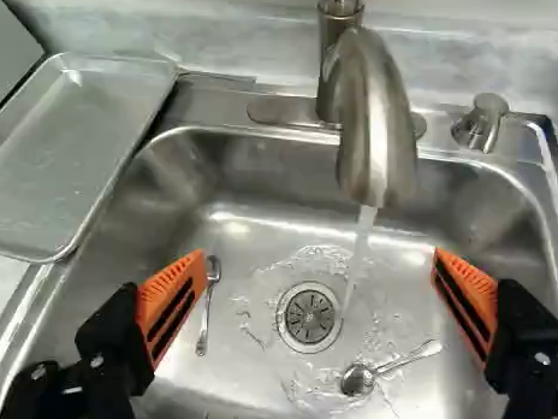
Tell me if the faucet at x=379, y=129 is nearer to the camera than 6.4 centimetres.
No
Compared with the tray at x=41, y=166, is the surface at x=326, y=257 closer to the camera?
No
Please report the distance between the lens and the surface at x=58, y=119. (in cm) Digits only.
47.1
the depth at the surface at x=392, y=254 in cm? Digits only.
50.7
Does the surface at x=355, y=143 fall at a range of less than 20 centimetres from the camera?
Yes
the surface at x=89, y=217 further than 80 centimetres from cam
No
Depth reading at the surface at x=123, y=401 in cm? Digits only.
10.3
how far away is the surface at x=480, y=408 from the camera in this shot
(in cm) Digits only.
35.9
